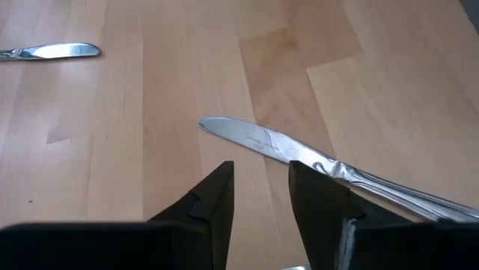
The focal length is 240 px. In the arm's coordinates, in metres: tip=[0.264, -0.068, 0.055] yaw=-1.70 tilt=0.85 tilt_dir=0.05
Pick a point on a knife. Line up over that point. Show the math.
Knife: pixel (260, 139)
Spot straight below the gripper: (271, 201)
Gap right in the picture: about -0.006 m
Gap up in the picture: about 0.044 m
Picture right, in the arm's axes = (cos(yaw), sin(yaw)) = (cos(-1.70), sin(-1.70)) = (-0.129, -0.992)
Picture up, in the arm's axes = (-sin(yaw), cos(yaw)) = (0.992, -0.129)
Move = gap right * picture right + gap up * picture up = -0.006 * (-0.129, -0.992) + 0.044 * (0.992, -0.129) = (0.044, 0.000) m
Target = tip + move = (0.264, -0.068) + (0.044, 0.000) = (0.308, -0.068) m
Distance to move = sqrt(0.044^2 + 0.000^2) = 0.044 m
Lined up to begin with (within 0.02 m)? 0.044 >= 0.02, so no
